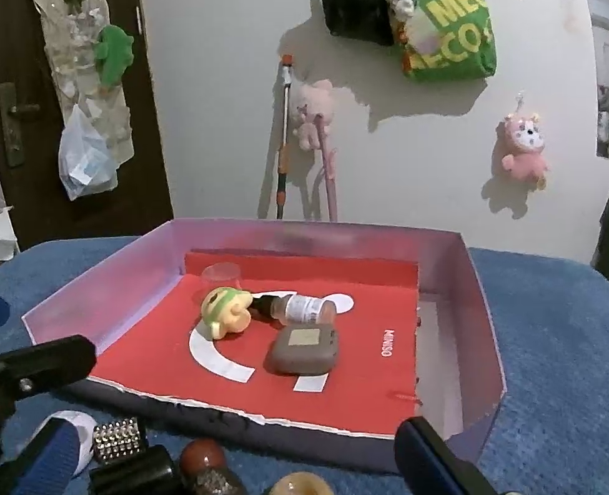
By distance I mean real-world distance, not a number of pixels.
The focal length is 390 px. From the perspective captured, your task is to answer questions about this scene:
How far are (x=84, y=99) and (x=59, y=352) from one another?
1.258 m

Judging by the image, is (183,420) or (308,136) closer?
(183,420)

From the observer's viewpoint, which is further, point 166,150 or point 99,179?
point 166,150

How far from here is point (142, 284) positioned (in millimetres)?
373

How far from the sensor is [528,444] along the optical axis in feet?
0.631

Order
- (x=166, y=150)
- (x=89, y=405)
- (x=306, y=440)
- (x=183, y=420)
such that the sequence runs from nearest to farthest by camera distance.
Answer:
(x=306, y=440) → (x=183, y=420) → (x=89, y=405) → (x=166, y=150)

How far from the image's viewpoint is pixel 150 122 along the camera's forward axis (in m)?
1.477

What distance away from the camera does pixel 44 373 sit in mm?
108

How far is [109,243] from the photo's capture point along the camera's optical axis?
58.3 cm

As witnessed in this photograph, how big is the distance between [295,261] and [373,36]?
1.038m

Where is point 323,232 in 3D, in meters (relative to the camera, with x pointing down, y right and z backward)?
(-0.015, 0.019, -0.380)

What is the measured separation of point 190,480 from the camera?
0.526 ft

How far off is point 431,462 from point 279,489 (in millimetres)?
112

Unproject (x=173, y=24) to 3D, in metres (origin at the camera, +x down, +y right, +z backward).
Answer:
(-0.957, -0.485, -1.337)

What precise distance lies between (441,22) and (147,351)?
1176 millimetres

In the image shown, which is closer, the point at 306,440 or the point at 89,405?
the point at 306,440

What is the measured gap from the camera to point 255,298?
345 mm

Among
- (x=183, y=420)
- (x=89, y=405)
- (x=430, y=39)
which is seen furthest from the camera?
(x=430, y=39)

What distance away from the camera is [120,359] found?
0.934 ft

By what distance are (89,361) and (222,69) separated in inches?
57.81

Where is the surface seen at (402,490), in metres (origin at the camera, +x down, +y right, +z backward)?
(0.127, 0.059, -0.173)

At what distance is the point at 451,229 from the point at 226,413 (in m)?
1.343

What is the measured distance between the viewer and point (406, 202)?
139.2 centimetres
